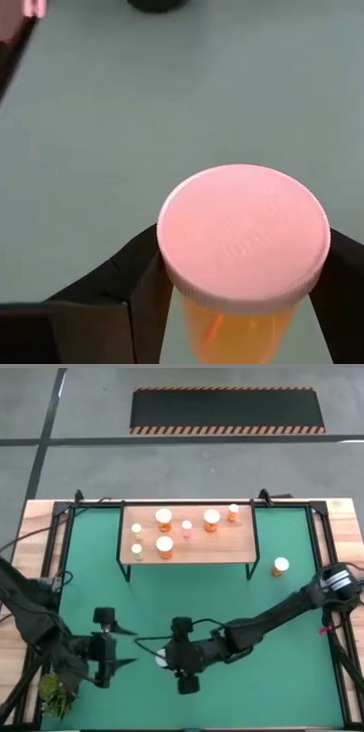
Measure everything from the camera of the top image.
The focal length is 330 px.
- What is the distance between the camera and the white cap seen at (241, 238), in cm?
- 8.2 cm
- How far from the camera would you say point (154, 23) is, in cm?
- 32.6 cm
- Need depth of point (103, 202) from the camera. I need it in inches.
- 9.3 in
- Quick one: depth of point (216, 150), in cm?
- 25.6 cm
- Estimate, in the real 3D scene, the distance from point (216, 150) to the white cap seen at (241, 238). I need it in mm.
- 179 mm
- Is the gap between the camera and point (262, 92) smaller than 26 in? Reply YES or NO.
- YES
